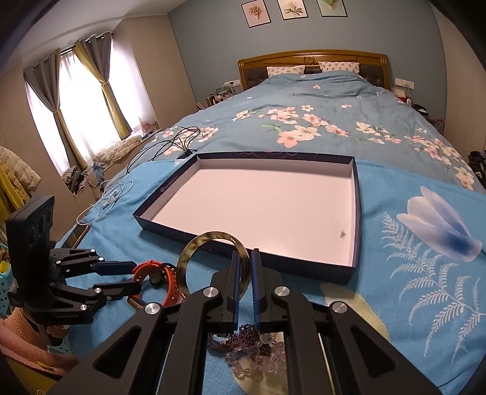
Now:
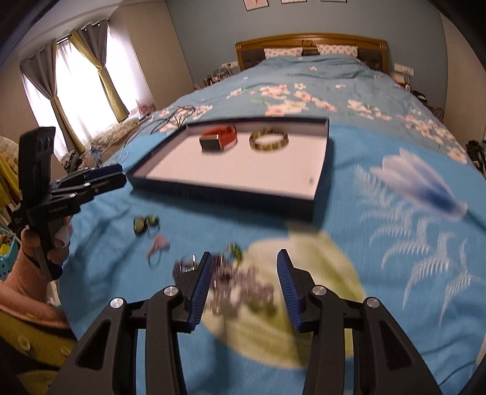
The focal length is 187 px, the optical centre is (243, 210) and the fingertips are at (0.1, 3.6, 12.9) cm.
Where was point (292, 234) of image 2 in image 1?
[328, 300]
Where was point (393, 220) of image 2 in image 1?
[419, 272]
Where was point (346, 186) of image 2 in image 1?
[376, 238]
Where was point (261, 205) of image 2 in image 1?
[296, 270]
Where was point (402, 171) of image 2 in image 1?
[425, 214]
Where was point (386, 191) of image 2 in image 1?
[413, 240]
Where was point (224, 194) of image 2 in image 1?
[252, 255]
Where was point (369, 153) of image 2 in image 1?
[394, 197]
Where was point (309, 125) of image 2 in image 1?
[333, 164]
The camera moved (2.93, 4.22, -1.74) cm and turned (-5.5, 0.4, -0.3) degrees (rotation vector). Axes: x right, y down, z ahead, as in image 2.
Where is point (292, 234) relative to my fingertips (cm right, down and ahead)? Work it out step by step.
Same point in image 1: (328, 300)
Lens distortion: too large to triangulate
Depth ≈ 16.2 cm
Right of the camera = (x − centre x) × depth / focal length = (292 − 243) × 16.2 / 187 = 4.2 cm
Down from the camera = (y − centre y) × depth / focal length = (234 − 210) × 16.2 / 187 = 2.1 cm
Offset = (right, down, depth) − fingertips = (4.2, 2.1, 16.2) − (0.1, 3.6, 12.9) = (4.1, -1.5, 3.3) cm
Between the fingers? no
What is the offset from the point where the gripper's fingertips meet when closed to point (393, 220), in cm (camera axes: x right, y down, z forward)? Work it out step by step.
Same point in image 1: (419, 272)
Lens distortion: too large to triangulate
Depth ≈ 14.1 cm
Right of the camera ≈ 14.8 cm
Down from the camera ≈ 0.9 cm
Offset = (right, down, depth) − fingertips = (14.8, 0.9, 14.1) − (0.1, 3.6, 12.9) = (14.7, -2.7, 1.2) cm
Between the fingers? no
